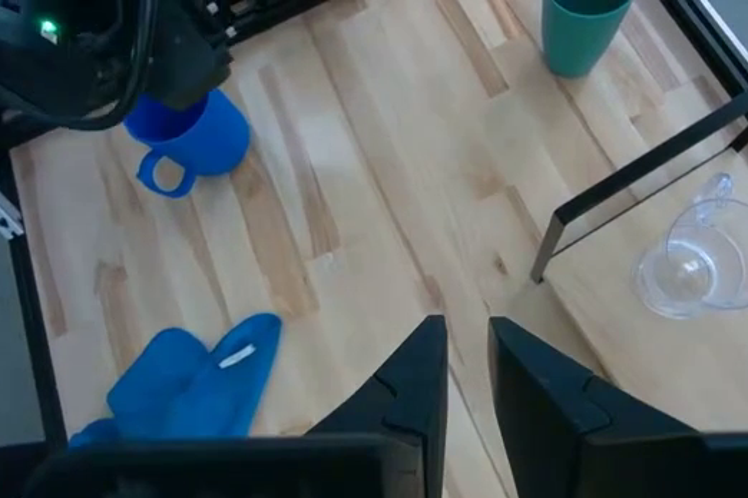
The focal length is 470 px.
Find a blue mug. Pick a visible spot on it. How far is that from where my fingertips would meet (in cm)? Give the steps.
Where the fingertips would meet: at (479, 335), depth ≈ 10.9 cm
Blue mug: at (192, 136), depth ≈ 41.8 cm
Ahead = object depth - fingertip depth = 41.8 - 10.9 = 30.9 cm
Right of the fingertips ≈ -22.7 cm
Down from the fingertips ≈ -12.6 cm
Straight-line distance = √(ahead² + right² + down²) = √(30.9² + (-22.7)² + (-12.6)²) = 40.4 cm
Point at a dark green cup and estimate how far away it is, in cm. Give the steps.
Pixel: (582, 32)
Opposite edges: (542, 39), (612, 39)
Size in pixels = 612 - 542 = 70 px
True size ≈ 6.3 cm
Distance = focal length · true size / size in pixels = 470 · 6.3 / 70 = 42.3 cm
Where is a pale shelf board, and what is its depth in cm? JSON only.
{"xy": [665, 372], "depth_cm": 35.9}
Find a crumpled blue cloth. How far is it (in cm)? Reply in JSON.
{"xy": [192, 379], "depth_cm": 43.2}
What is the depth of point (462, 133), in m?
0.478
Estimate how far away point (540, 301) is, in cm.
42.9
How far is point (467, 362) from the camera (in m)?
0.423
